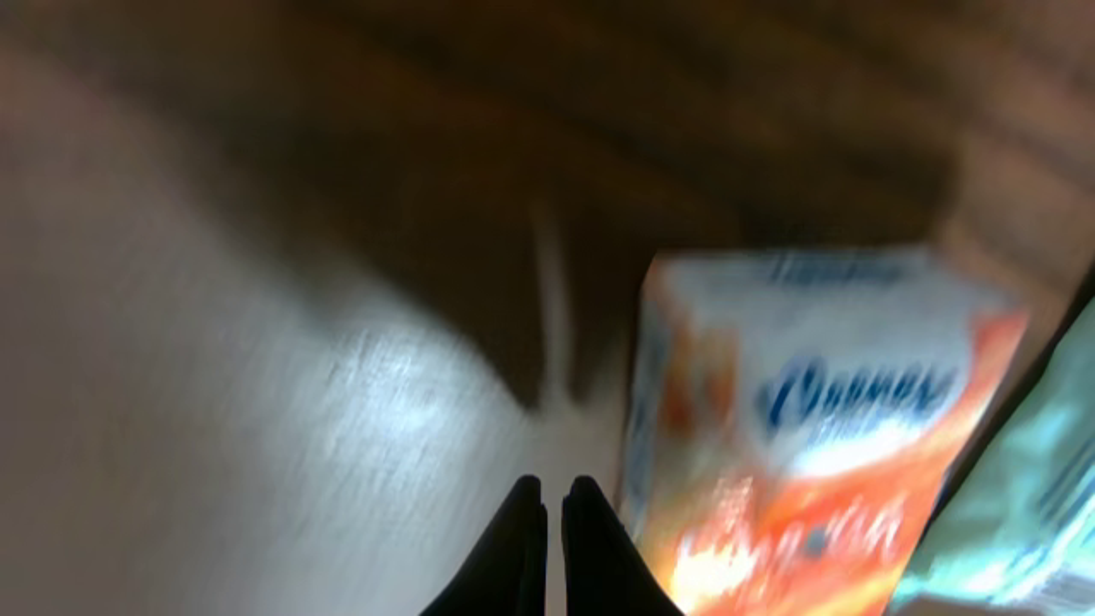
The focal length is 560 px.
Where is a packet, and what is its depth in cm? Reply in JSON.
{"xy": [823, 358], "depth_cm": 7.9}
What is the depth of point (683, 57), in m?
0.078
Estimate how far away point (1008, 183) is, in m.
0.097
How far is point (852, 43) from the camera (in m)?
0.081
